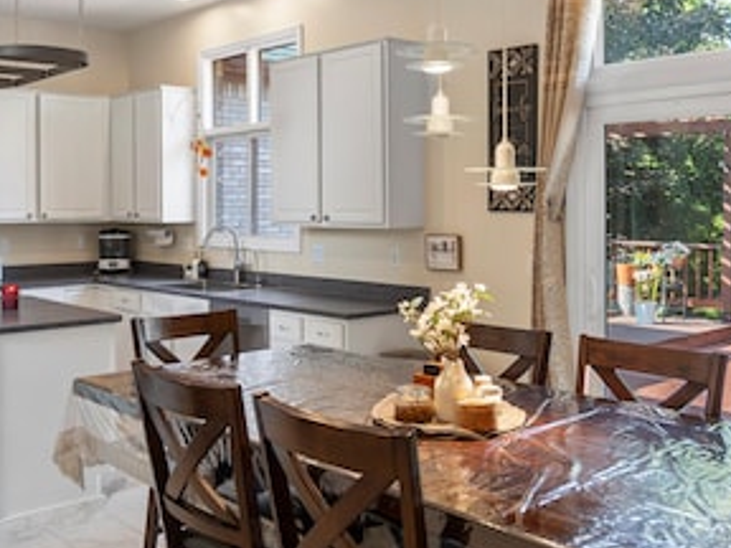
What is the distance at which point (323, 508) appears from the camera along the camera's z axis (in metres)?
1.78

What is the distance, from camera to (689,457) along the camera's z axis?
212 cm

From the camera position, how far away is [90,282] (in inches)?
259

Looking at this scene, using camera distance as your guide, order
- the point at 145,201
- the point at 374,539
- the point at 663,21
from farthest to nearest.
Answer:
the point at 145,201 → the point at 663,21 → the point at 374,539

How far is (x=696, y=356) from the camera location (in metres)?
2.57

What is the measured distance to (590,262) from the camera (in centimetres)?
414

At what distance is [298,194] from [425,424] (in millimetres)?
3013

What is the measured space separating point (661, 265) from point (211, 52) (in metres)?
3.68

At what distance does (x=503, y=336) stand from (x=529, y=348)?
115 mm

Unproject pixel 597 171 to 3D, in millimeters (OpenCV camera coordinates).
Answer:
(1085, -493, 4065)

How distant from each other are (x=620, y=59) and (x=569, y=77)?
0.27 m

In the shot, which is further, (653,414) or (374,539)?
(653,414)

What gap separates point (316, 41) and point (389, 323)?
75.2 inches

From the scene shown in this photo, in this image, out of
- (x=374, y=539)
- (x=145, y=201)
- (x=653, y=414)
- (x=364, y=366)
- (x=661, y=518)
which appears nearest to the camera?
(x=661, y=518)

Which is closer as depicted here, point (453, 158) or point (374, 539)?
point (374, 539)

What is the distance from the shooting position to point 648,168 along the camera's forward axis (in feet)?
12.9

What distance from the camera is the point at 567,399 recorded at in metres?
2.67

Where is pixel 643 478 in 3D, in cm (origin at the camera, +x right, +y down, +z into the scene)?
(61, 44, 196)

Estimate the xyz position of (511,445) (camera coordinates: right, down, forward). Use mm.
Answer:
(356, 415, 2181)

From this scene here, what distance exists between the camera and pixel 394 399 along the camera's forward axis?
96.4 inches

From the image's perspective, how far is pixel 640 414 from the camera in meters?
2.51

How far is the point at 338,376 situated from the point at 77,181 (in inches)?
175

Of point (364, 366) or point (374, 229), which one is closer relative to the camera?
point (364, 366)
